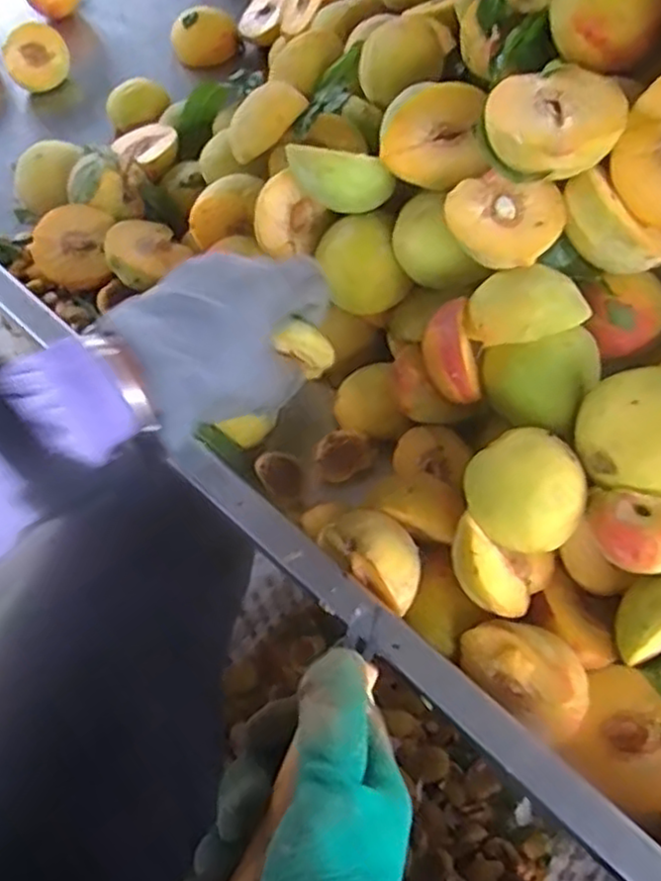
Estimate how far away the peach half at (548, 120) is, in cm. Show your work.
Opposite edges: (484, 120), (627, 120)
Actual span ≈ 7.3 cm
Span in the image = 627 − 484 = 143 px
Focal length ≈ 700 px
Distance from the camera = focal length × actual span / span in the image = 700 × 7.3 / 143 = 35.7 cm
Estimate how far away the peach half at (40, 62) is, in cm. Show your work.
Opposite edges: (36, 21), (36, 94)
Actual span ≈ 6.9 cm
Span in the image = 94 − 21 = 73 px
Distance from the camera = focal length × actual span / span in the image = 700 × 6.9 / 73 = 66.2 cm
